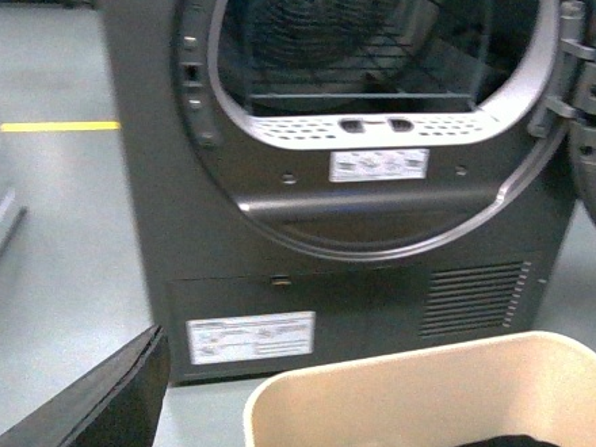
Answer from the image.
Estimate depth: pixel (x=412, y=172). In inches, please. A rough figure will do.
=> 27 in
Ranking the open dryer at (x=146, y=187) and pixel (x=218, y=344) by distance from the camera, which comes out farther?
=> pixel (x=218, y=344)
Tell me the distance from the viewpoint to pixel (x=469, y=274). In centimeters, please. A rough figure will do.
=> 75 cm
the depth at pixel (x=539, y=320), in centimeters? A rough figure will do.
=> 90 cm
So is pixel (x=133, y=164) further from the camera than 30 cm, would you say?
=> yes
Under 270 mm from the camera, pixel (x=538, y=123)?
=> no
